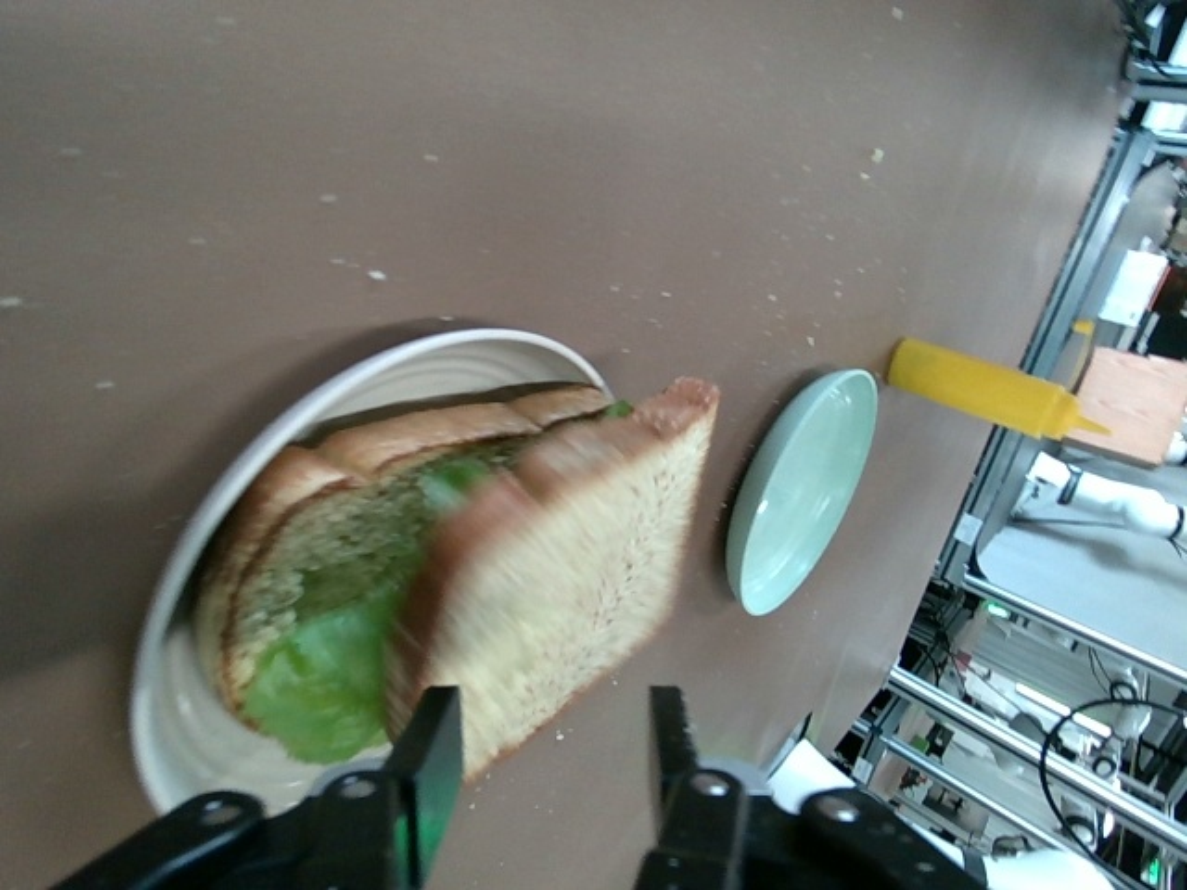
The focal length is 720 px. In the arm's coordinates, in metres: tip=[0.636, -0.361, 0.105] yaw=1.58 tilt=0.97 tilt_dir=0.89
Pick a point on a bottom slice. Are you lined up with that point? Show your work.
Bottom slice: at (306, 529)
Spot straight below the gripper: (367, 571)
Gap right in the picture ~ -0.010 m
Gap up in the picture ~ 0.020 m
Picture right, in the arm's axes = (cos(yaw), sin(yaw)) = (cos(1.58), sin(1.58)) = (-0.009, 1.000)
Picture up, in the arm's axes = (-sin(yaw), cos(yaw)) = (-1.000, -0.009)
Move = gap right * picture right + gap up * picture up = -0.010 * (-0.009, 1.000) + 0.020 * (-1.000, -0.009) = (-0.020, -0.010) m
New position = tip + move = (0.636, -0.361) + (-0.020, -0.010) = (0.616, -0.371) m
Distance to move = sqrt((-0.020)**2 + (-0.010)**2) = 0.022 m
Lined up (within 0.02 m)? 0.022 >= 0.02, so no
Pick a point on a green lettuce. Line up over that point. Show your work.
Green lettuce: at (318, 668)
Spot straight below the gripper: (367, 571)
Gap right in the picture ~ -0.022 m
Gap up in the picture ~ -0.022 m
Picture right, in the arm's axes = (cos(yaw), sin(yaw)) = (cos(1.58), sin(1.58)) = (-0.009, 1.000)
Picture up, in the arm's axes = (-sin(yaw), cos(yaw)) = (-1.000, -0.009)
Move = gap right * picture right + gap up * picture up = -0.022 * (-0.009, 1.000) + (-0.022) * (-1.000, -0.009) = (0.022, -0.022) m
New position = tip + move = (0.636, -0.361) + (0.022, -0.022) = (0.658, -0.383) m
Distance to move = sqrt(0.022**2 + (-0.022)**2) = 0.031 m
Lined up before the move (within 0.02 m)? 0.031 >= 0.02, so no
